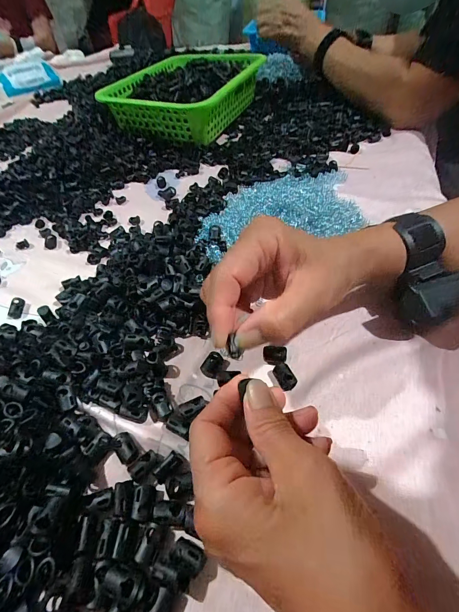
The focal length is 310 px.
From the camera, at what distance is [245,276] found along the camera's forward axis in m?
0.191

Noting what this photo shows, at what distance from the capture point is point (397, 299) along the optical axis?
273mm

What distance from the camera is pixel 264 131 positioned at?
0.544 metres

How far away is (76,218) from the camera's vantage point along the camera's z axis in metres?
0.420

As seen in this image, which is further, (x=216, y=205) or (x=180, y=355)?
(x=216, y=205)

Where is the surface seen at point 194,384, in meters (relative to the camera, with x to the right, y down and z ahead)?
(-0.029, 0.065, 0.257)

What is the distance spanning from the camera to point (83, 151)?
485mm

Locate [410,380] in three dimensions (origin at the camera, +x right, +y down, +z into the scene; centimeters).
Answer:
(14.2, 5.9, 24.3)

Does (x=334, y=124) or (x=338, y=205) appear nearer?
(x=338, y=205)

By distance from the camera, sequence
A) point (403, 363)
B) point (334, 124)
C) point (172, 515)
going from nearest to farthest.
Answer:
point (172, 515) → point (403, 363) → point (334, 124)

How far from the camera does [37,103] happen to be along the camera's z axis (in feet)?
2.551

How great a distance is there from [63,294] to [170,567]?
9.97 inches

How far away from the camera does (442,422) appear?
0.221 meters

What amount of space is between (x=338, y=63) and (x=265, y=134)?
0.162 meters

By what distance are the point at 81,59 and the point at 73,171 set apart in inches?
35.08

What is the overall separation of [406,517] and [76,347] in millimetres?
265

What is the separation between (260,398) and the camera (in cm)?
17.9

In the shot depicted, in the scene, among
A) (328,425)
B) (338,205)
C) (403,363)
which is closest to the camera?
(328,425)

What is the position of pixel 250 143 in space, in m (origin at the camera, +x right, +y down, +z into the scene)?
(0.035, -0.274, 0.522)

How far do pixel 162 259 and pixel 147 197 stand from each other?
0.634 feet

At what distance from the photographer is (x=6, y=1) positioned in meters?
1.140

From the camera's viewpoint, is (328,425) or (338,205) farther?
(338,205)

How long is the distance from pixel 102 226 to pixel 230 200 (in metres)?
0.172
